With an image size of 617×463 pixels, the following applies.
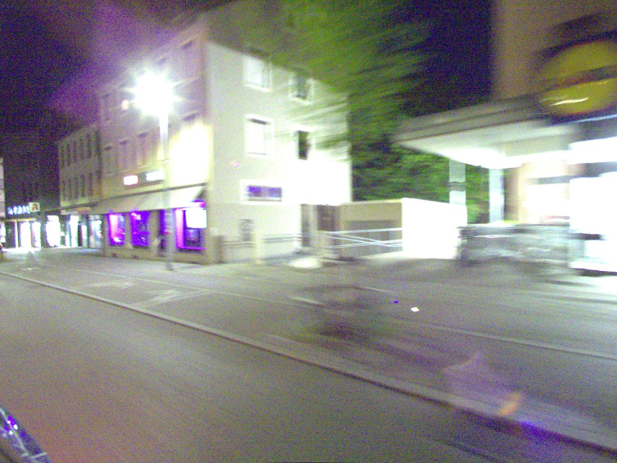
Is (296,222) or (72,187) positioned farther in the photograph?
(72,187)

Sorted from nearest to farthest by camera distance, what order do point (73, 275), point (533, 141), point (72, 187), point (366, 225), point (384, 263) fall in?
point (533, 141) < point (384, 263) < point (73, 275) < point (366, 225) < point (72, 187)

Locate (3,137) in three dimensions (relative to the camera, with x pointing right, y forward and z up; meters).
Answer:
(-32.08, 40.80, 9.62)

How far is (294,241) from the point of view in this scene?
17765 mm

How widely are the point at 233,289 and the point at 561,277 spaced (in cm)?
722

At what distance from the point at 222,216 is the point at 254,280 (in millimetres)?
5252

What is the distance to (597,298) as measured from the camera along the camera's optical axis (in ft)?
20.8

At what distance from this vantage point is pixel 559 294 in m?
6.79

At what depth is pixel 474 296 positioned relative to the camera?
7024mm

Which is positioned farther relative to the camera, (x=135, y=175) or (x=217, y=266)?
(x=135, y=175)

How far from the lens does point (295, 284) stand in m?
9.29

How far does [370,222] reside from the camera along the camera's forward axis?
1697cm

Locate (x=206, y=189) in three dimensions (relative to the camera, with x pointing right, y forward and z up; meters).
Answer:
(-3.90, 14.77, 1.55)

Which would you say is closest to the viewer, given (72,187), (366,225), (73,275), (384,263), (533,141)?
(533,141)

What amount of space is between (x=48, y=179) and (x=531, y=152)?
4004 centimetres

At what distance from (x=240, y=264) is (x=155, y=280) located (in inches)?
149

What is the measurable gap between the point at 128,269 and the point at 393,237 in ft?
34.7

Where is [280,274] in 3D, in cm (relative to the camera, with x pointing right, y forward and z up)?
(-81, 1132, -121)

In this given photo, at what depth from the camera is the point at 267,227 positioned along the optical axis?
1657 centimetres

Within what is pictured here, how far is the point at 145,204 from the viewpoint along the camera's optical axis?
17.1 meters

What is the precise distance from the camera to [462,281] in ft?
28.2

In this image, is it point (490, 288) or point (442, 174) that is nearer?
point (490, 288)

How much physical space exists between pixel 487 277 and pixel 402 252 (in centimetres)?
724
